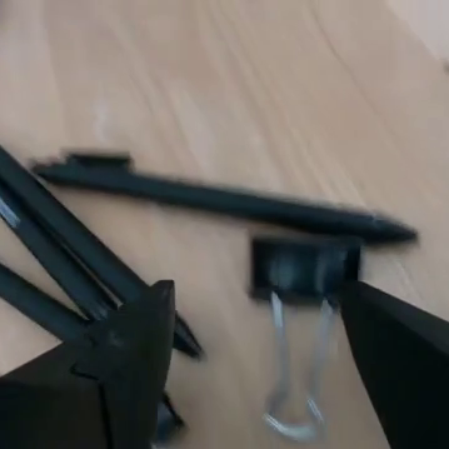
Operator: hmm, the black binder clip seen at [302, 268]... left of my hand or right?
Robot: right
